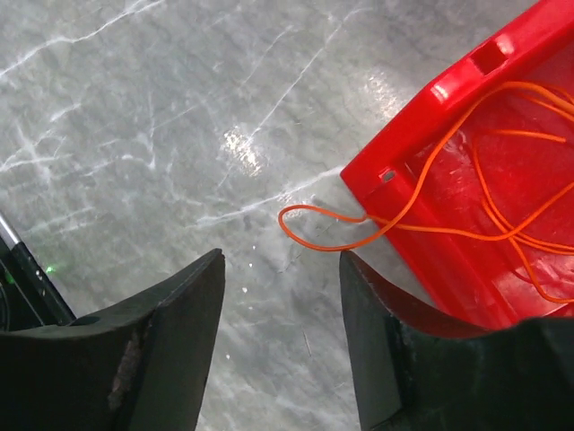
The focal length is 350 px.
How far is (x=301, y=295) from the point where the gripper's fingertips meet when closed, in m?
0.055

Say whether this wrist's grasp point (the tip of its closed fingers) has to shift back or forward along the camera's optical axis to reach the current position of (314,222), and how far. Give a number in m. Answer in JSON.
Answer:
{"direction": "forward", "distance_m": 0.041}

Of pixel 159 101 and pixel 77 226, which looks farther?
pixel 77 226

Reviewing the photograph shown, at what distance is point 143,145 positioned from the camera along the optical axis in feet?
0.701

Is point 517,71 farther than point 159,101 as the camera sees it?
No

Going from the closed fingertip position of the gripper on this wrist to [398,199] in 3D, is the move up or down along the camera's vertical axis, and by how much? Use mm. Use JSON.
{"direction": "up", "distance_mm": 24}

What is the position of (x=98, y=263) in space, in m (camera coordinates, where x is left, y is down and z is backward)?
(0.130, 0.033, -0.232)

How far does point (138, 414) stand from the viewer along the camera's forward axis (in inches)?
2.78

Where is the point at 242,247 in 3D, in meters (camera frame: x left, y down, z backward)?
(0.030, 0.019, -0.203)

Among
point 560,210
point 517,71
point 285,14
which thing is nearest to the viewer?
point 517,71

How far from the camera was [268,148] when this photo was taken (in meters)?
0.193

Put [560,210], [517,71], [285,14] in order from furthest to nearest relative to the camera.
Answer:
[285,14] > [560,210] > [517,71]

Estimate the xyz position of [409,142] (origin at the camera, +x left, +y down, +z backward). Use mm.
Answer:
(-39, -24, -118)

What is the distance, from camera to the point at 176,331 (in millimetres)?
86

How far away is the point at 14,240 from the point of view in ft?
0.809

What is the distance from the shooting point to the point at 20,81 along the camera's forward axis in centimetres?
23.4

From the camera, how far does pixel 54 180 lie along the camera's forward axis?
23.5 cm

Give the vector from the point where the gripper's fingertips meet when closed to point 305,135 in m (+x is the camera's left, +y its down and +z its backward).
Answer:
(-0.011, -0.060, -0.038)

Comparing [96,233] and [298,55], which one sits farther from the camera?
[96,233]

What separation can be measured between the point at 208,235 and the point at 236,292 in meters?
0.037

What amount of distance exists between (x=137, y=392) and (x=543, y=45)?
0.125 meters

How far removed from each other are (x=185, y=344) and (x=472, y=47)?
6.81 inches

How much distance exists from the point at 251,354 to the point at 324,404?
50 mm

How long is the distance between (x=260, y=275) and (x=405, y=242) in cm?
9.0

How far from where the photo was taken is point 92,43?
21.6cm

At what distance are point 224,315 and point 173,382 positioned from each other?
0.128 metres

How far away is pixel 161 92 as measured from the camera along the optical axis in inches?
8.15
